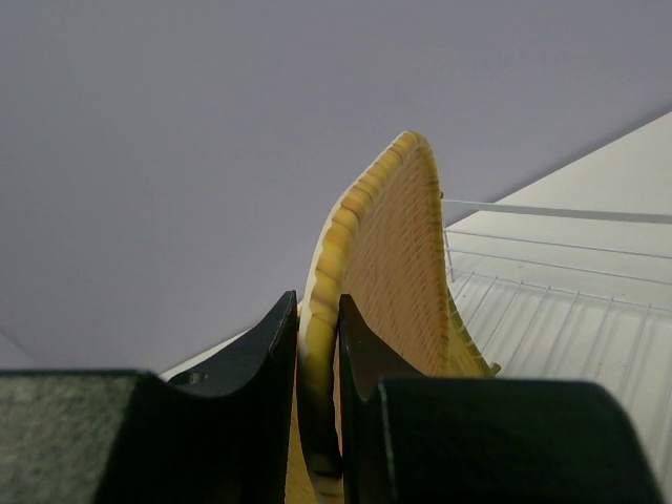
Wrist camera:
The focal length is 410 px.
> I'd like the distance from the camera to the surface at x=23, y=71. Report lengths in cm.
41.6
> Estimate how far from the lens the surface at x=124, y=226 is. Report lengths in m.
0.511
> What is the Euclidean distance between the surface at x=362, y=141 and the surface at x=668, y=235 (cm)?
38.1
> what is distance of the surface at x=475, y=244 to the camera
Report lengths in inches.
23.3
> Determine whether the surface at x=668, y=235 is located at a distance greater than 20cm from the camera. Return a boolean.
True
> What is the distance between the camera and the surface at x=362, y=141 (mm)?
547
